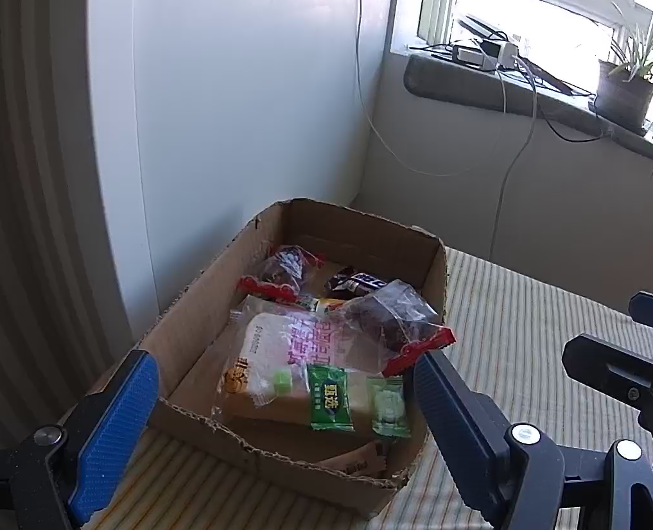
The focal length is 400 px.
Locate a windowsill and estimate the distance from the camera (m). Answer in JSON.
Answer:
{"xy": [518, 93], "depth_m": 0.628}

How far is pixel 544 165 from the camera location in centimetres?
66.7

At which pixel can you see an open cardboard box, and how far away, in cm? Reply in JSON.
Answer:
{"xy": [203, 310], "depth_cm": 27.3}

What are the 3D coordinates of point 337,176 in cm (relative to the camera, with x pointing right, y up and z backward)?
(2.0, 15.0, -67.6)

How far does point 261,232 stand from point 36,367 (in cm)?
26.4

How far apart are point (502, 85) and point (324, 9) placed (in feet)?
1.302

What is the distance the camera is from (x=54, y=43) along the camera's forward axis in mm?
159

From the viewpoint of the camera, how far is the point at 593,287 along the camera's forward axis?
0.723m

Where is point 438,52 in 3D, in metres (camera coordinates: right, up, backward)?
(0.262, 0.470, -0.784)

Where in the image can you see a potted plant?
[624,93]

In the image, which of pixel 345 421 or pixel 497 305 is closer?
pixel 345 421

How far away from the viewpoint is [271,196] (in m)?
0.469

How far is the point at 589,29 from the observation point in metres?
1.058

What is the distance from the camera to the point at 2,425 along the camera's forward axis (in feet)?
0.890

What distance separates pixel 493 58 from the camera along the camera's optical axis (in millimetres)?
681

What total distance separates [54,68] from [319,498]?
29.3cm

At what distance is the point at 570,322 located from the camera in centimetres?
39.0

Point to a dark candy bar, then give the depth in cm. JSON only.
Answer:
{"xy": [354, 282], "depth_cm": 35.6}

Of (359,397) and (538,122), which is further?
(538,122)

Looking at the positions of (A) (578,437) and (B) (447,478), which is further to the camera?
(A) (578,437)

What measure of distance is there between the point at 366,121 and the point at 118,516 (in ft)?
2.346
